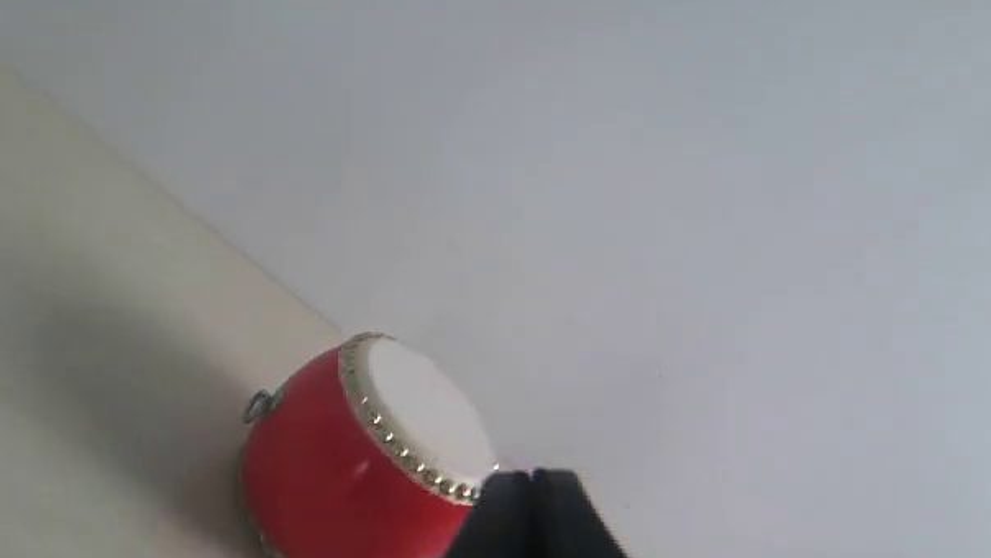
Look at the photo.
Q: find the forward offset of the drum from the fingertips along the approach axis
[A] 13.3 centimetres
[B] 50.0 centimetres
[C] 6.9 centimetres
[D] 25.8 centimetres
A: [D] 25.8 centimetres
Q: The drum sideways from the fingers: how far?
[A] 7.9 centimetres right
[B] 7.9 centimetres left
A: [B] 7.9 centimetres left
